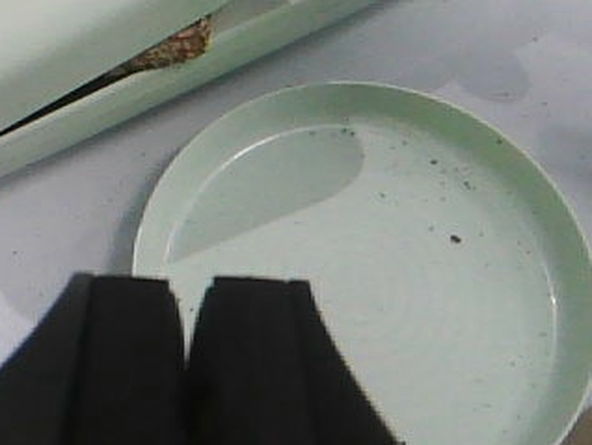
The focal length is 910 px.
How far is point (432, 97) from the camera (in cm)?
40.7
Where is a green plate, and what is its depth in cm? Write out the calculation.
Pixel: (444, 259)
Edge pixels: (203, 130), (585, 396)
Span in pixels = √((585 - 203)² + (396 - 130)²) = 465 px
Real span ≈ 18.3 cm
Distance from the camera = focal length · real span / span in pixels = 910 · 18.3 / 465 = 35.8 cm
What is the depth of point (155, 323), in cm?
10.1
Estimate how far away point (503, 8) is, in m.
0.458
